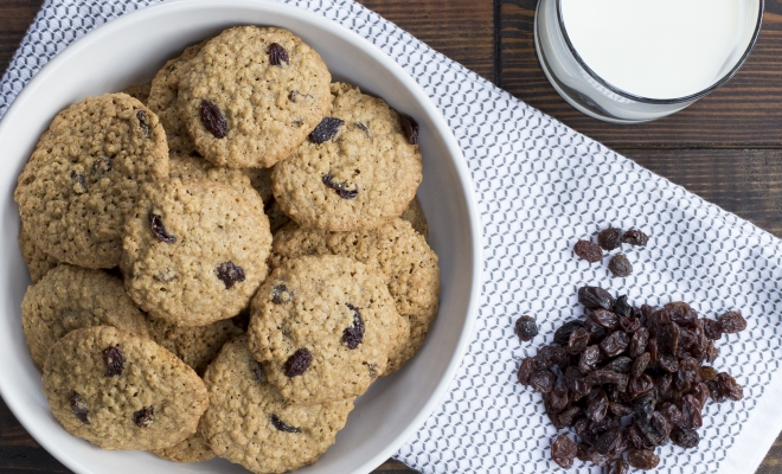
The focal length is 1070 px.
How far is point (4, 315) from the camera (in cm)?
45.5
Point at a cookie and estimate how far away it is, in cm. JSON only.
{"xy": [90, 178], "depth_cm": 43.8}
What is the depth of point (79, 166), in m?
0.44
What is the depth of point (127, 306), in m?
0.44
